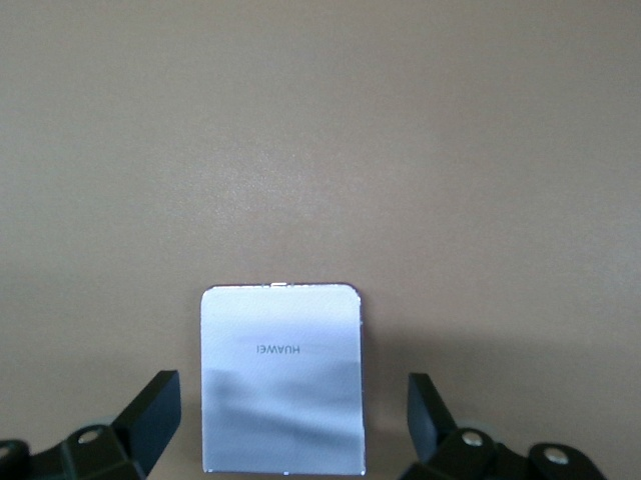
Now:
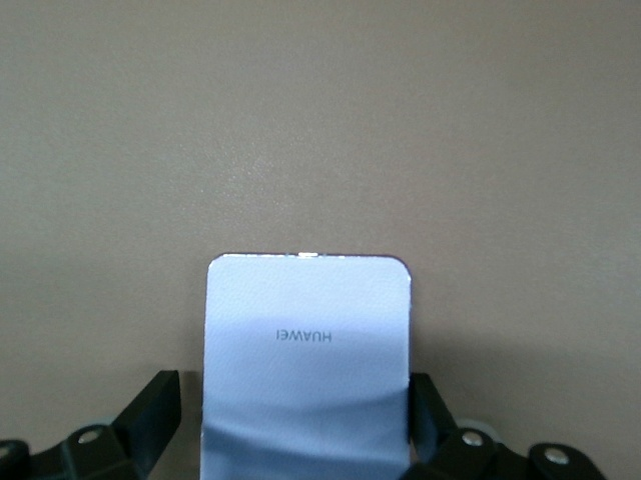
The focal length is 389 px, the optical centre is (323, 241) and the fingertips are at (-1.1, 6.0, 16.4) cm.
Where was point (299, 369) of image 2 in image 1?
[275, 375]
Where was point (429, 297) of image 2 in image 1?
[382, 312]
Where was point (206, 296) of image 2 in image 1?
[201, 320]
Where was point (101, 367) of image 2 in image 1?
[107, 364]
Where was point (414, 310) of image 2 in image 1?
[366, 325]
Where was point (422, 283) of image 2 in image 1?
[375, 301]
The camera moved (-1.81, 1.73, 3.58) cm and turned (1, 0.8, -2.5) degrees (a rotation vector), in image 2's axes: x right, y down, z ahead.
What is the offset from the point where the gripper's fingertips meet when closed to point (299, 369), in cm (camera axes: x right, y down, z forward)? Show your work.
Match in image 1: (275, 375)
Lens distortion: small
Without the rotation = (275, 375) rotated by (-1, -0.8, 2.5) degrees = (263, 381)
Disparity in x = 263 − 299 = -36 px
Pixels from centre = 263 − 323 = -60 px
Depth = (focal length × move right − pixels from centre × move ahead) / disparity = (389 × (-1.81) − (-60) × 3.58) / (-36) = (-704.09 − (-214.8)) / (-36) = -489.29 / (-36) = 13.6 cm
Right of the camera = (x − centre x) × depth / focal length = (299 − 323) × 13.6 / 389 = -0.8 cm
Down from the camera = (y − centre y) × depth / focal length = (369 − 241) × 13.6 / 389 = 4.5 cm
Offset = (right, down, depth) − fingertips = (-0.8, 4.5, 13.6) − (-1.1, 6.0, 16.4) = (0.3, -1.5, -2.8) cm
If I closed now, would that point be between the fingertips? maybe
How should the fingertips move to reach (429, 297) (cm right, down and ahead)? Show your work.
Match in image 1: (382, 312)
Lens distortion: small
Without the rotation = (382, 312) rotated by (-1, -0.8, 2.5) degrees = (373, 321)
Disparity in x = 373 − 429 = -56 px
Pixels from centre = 373 − 323 = 50 px
Depth = (focal length × move right − pixels from centre × move ahead) / disparity = (389 × (-1.81) − 50 × 3.58) / (-56) = (-704.09 − 179) / (-56) = -883.09 / (-56) = 15.8 cm
Right of the camera = (x − centre x) × depth / focal length = (429 − 323) × 15.8 / 389 = 4.3 cm
Down from the camera = (y − centre y) × depth / focal length = (297 − 241) × 15.8 / 389 = 2.3 cm
Offset = (right, down, depth) − fingertips = (4.3, 2.3, 15.8) − (-1.1, 6.0, 16.4) = (5.4, -3.7, -0.6) cm
If I closed now, would that point be between the fingertips? no
